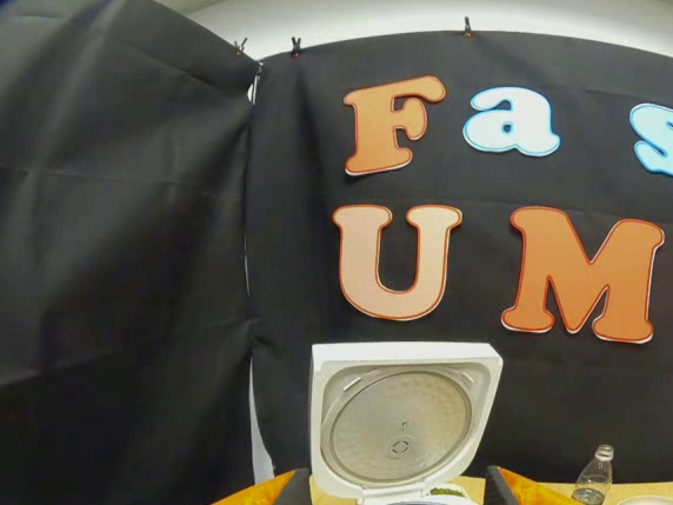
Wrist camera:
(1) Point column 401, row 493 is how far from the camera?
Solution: I'd say 0.400 m.
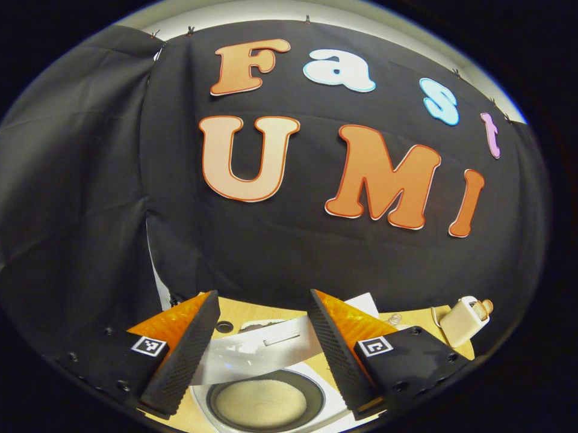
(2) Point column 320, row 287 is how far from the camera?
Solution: I'd say 0.663 m.
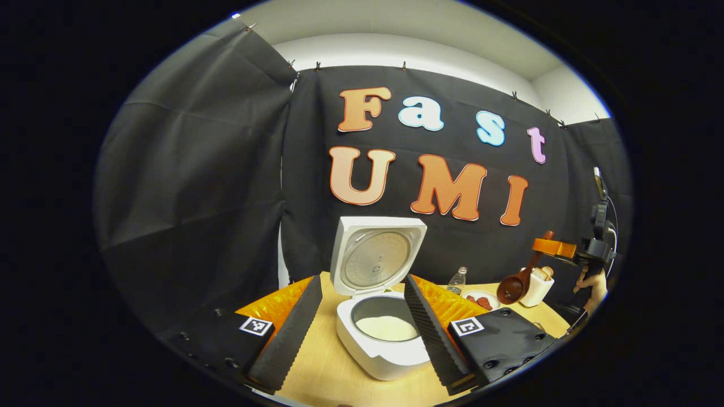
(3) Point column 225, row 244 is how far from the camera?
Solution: I'd say 0.558 m.
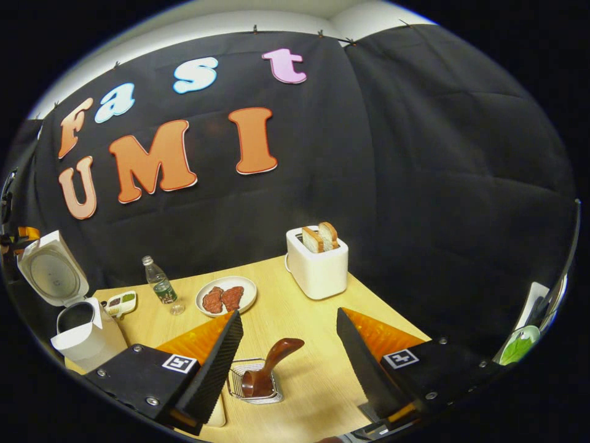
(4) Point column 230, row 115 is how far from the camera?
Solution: I'd say 0.624 m.
